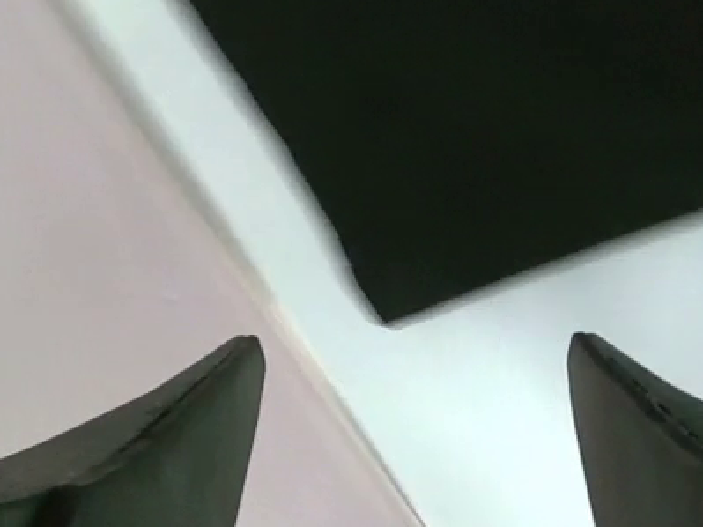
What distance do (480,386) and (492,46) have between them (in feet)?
0.39

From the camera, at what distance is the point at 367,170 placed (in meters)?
0.21

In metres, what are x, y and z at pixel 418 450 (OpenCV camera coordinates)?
(0.027, 0.073, 0.270)

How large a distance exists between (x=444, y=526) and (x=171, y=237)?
0.18 meters

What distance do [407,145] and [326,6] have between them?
4.4 centimetres

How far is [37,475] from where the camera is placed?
0.262ft

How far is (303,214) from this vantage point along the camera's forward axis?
0.780 ft

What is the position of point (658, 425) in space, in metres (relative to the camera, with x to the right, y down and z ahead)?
(0.043, 0.023, 0.092)

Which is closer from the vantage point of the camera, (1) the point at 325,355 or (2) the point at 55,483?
(2) the point at 55,483

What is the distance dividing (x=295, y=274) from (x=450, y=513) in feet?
0.39

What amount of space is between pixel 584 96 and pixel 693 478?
108mm

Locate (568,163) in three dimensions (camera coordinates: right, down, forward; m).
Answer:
(0.056, -0.026, 0.173)

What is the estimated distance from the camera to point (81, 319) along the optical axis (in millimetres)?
288

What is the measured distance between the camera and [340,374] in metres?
0.27

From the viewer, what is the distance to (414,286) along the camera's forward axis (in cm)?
22.5

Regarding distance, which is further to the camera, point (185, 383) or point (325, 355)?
point (325, 355)

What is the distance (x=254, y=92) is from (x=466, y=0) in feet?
0.27

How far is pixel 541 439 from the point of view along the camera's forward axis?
0.758ft

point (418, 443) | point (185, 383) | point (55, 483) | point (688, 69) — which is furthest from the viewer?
point (418, 443)

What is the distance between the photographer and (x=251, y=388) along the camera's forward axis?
5.66 inches

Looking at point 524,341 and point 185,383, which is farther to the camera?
point 524,341

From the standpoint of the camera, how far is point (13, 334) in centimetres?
26.9

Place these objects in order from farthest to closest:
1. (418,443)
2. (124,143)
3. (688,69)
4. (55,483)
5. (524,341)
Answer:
(124,143) → (418,443) → (524,341) → (688,69) → (55,483)
